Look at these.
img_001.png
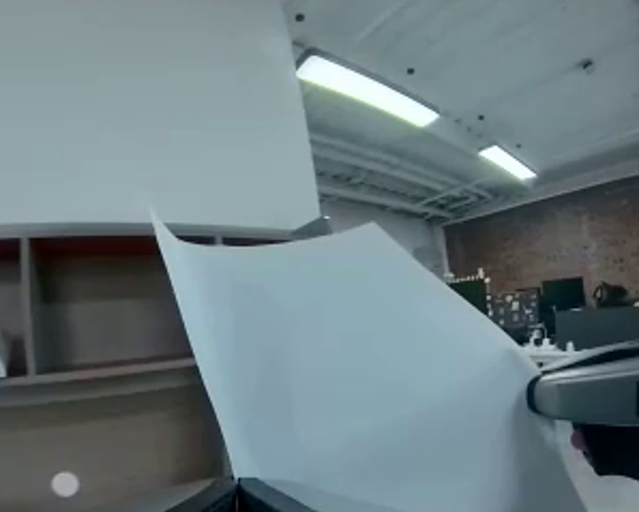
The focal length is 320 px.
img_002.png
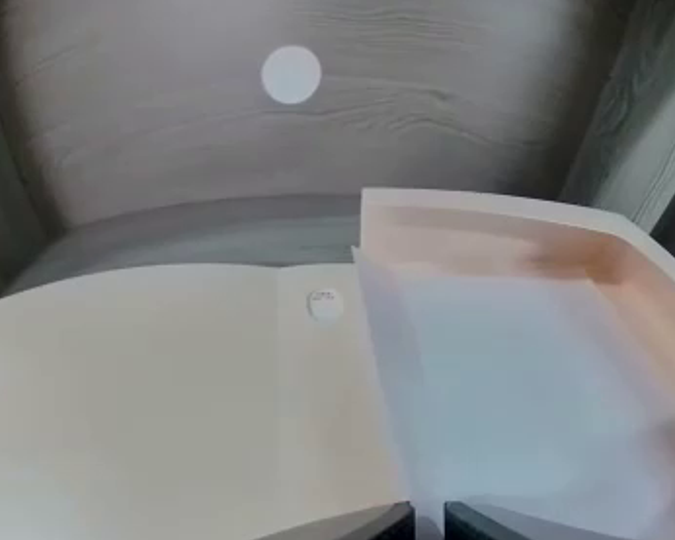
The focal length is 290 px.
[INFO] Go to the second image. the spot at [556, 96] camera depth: 24.1 cm.
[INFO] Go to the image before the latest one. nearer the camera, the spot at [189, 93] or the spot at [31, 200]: The spot at [31, 200].
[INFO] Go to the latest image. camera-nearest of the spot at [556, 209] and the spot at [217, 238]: The spot at [556, 209].
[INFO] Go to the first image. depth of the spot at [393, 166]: 367.1 cm.
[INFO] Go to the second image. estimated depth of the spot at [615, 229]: 15.9 cm.
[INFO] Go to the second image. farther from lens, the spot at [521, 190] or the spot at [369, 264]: The spot at [521, 190].
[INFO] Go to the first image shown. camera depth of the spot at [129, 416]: 47.1 cm.
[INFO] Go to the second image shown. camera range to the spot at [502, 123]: 26.7 cm.
